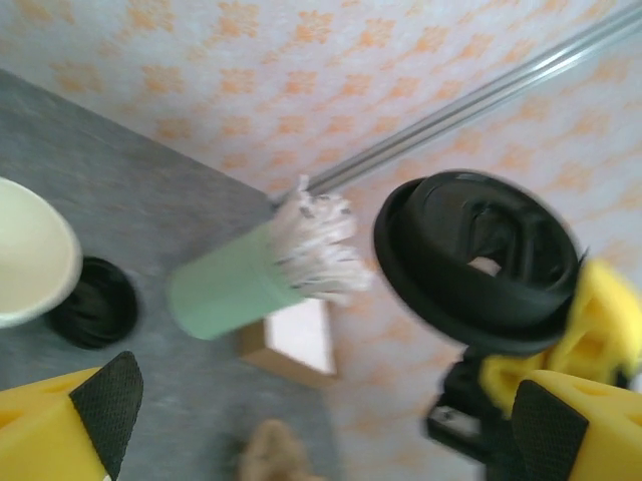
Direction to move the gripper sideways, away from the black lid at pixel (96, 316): right.
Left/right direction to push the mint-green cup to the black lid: left.
